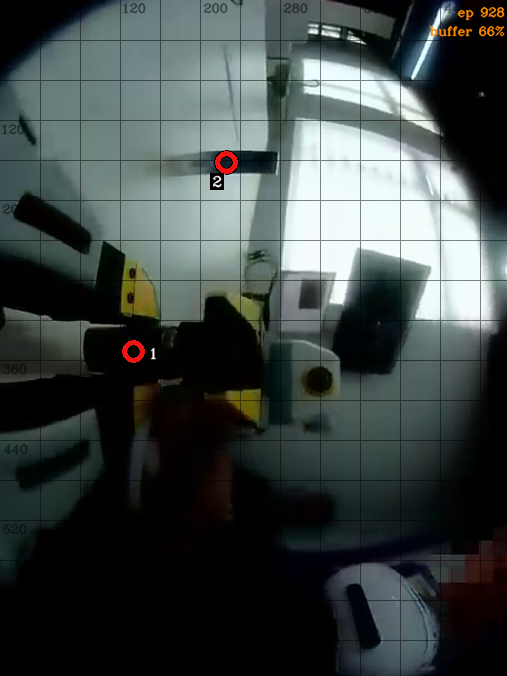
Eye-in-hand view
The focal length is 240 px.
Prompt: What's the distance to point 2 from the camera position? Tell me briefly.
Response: Looks like 0.223 m.

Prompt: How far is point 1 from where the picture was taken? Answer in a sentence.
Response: I'd say 0.097 m.

